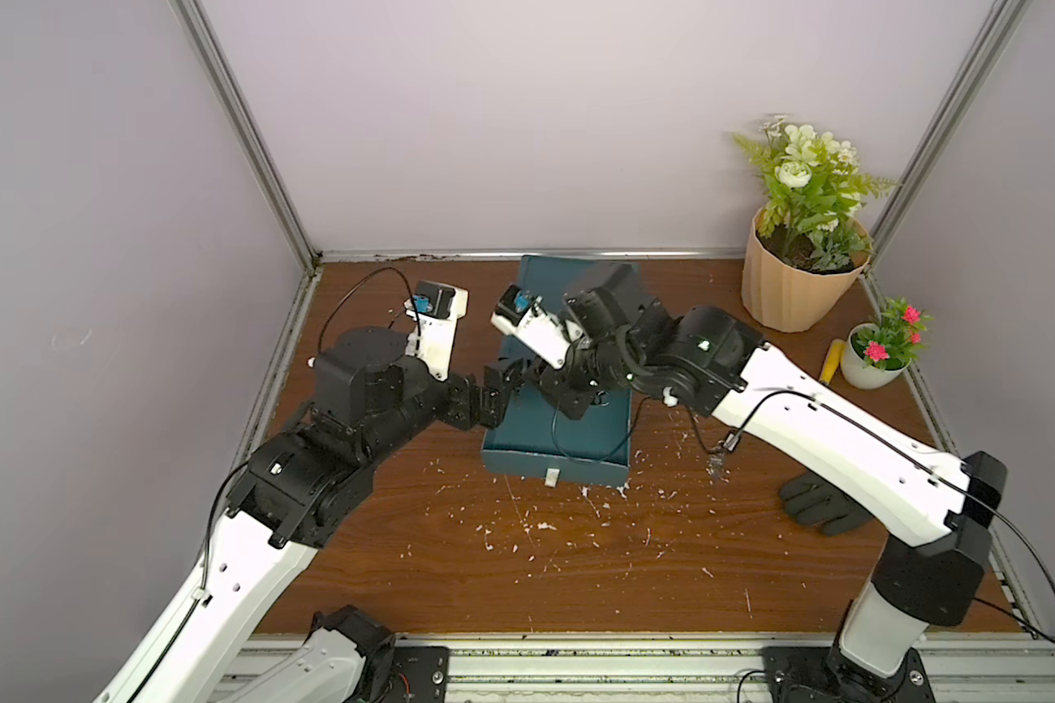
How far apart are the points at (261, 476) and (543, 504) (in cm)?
52.1
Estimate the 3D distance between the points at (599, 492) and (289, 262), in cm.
79.9
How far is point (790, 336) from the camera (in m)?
1.094
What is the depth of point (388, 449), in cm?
52.0
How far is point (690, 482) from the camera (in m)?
0.920
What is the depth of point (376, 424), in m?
0.510
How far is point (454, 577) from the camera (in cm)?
83.7
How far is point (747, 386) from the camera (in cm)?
46.0
